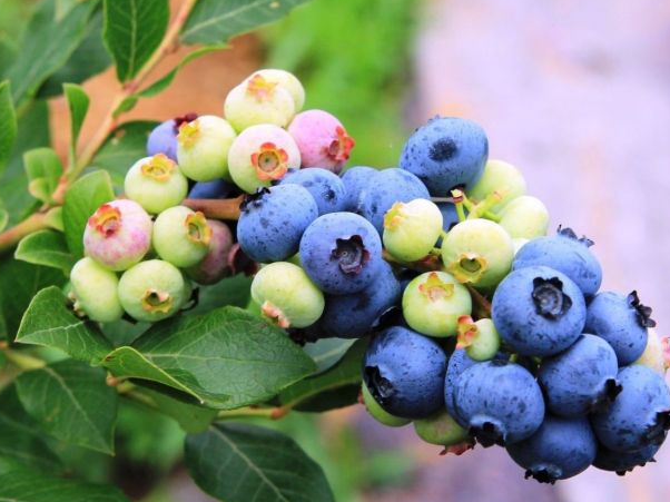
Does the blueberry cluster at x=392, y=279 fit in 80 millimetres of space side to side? yep
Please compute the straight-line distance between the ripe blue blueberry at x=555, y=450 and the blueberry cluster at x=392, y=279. approx. 38 millimetres
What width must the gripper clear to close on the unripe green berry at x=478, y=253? approx. 12 millimetres
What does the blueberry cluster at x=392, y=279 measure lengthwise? approx. 94 millimetres
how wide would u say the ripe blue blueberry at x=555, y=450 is approx. 13 millimetres
